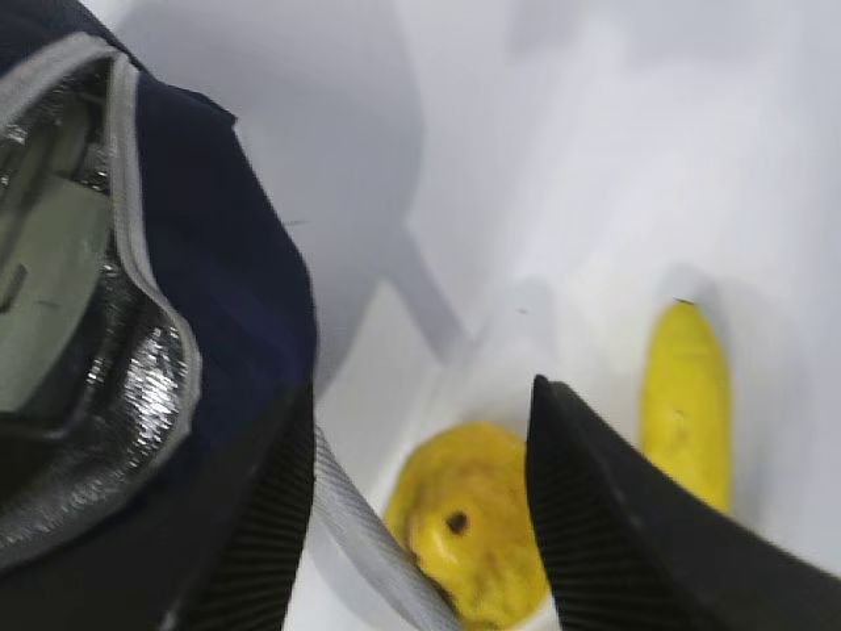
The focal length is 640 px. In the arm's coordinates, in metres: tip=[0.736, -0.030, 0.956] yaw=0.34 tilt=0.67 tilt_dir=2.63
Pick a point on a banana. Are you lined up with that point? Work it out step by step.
Banana: pixel (683, 409)
Where the gripper would land if it went straight down: (584, 374)
Offset right in the picture ≈ 0.037 m
Offset up in the picture ≈ -0.010 m
Picture right, in the arm's axes = (cos(yaw), sin(yaw)) = (cos(0.34), sin(0.34)) = (0.943, 0.333)
Picture up, in the arm's axes = (-sin(yaw), cos(yaw)) = (-0.333, 0.943)
Move = offset right * picture right + offset up * picture up = 0.037 * (0.943, 0.333) + (-0.010) * (-0.333, 0.943) = (0.038, 0.003) m
Goal = tip + move = (0.736, -0.030) + (0.038, 0.003) = (0.774, -0.027) m
Distance to move = sqrt(0.038^2 + 0.003^2) = 0.038 m
Lined up (within 0.02 m)? 0.038 >= 0.02, so no
